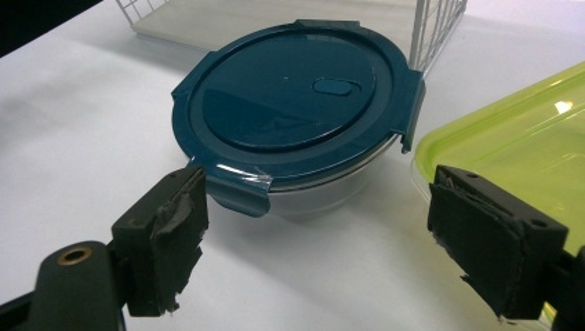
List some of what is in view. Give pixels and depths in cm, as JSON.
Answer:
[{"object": "dark blue clip-on lid", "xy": [293, 97], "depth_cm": 17.8}, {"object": "yellow-green lid", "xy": [524, 141], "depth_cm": 21.0}]

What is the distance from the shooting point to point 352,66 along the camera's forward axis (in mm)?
185

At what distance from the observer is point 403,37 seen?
0.951 feet

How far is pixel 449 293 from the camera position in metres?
0.16

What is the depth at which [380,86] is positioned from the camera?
0.573 ft

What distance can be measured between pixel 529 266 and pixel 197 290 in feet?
0.58

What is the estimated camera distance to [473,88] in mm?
249

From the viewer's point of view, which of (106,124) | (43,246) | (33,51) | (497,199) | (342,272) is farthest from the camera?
(33,51)

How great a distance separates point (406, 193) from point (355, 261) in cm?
5.9

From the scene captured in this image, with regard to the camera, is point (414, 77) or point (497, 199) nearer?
point (497, 199)

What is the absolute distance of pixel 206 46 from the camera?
13.82 inches

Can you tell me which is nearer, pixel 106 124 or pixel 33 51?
pixel 106 124

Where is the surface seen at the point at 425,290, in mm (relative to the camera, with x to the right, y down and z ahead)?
(74, 69, 165)

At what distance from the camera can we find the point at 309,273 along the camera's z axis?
183 mm

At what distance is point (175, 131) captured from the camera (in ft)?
0.58

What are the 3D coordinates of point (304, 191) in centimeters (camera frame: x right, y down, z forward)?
(0.6, 1.3, 15.2)

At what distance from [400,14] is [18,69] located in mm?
512

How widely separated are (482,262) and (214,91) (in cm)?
17.1
